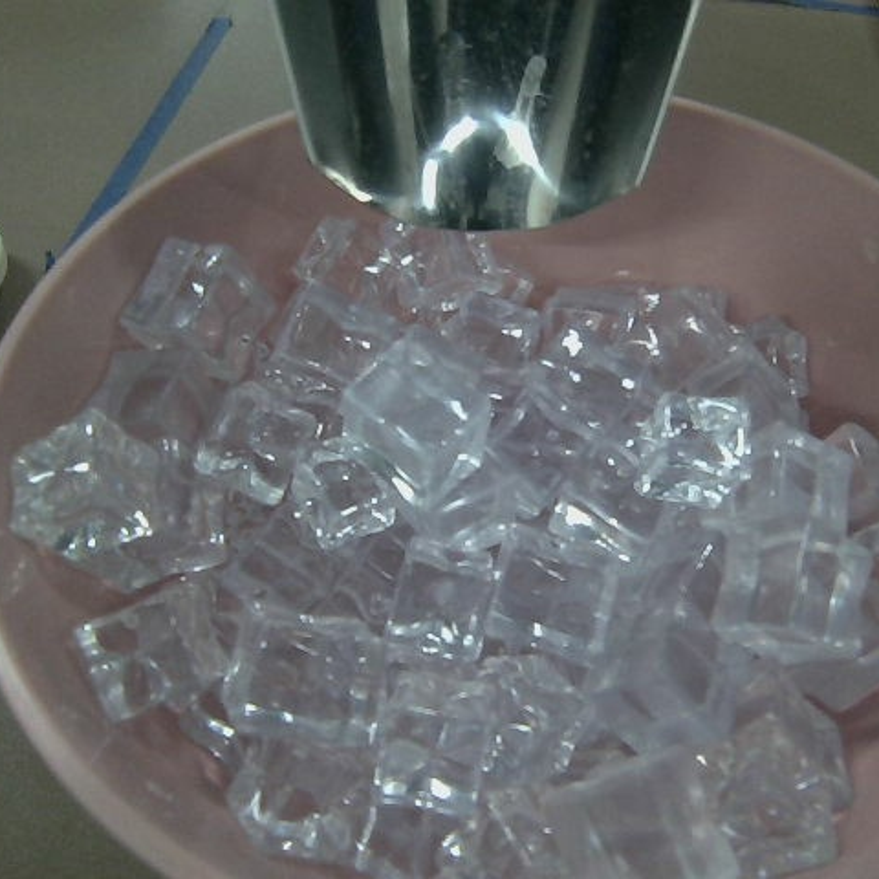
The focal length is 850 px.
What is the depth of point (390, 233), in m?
0.220
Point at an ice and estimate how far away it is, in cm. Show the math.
Pixel: (202, 303)
Endpoints: (182, 346), (228, 248)
Size in pixels = √((228 − 182)² + (346 − 248)²) = 108 px
Real size ≈ 2.5 cm
Depth = focal length × real size ÷ size in pixels = 850 × 2.5 ÷ 108 = 19.7 cm
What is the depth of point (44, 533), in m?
0.149
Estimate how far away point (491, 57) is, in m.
0.112
